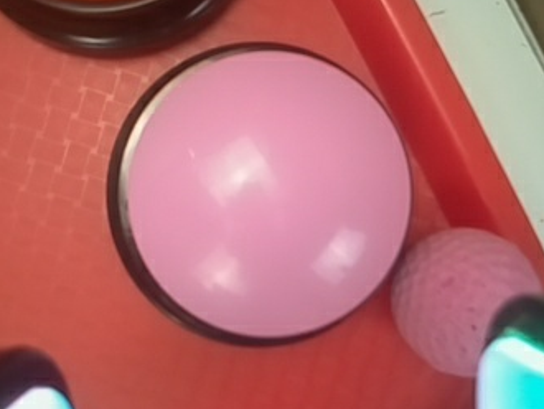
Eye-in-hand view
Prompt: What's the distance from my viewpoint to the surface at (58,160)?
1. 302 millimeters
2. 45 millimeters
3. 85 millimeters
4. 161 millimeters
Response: 4

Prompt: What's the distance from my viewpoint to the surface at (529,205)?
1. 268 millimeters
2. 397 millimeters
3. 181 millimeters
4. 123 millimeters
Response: 3

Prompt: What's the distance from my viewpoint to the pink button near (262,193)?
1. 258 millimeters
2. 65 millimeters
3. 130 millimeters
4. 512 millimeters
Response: 3

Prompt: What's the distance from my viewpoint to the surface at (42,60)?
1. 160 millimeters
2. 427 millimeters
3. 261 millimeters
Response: 1

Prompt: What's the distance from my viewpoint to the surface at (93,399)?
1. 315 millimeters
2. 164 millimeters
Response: 2

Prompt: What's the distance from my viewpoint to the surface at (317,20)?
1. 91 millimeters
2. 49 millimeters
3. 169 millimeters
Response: 3

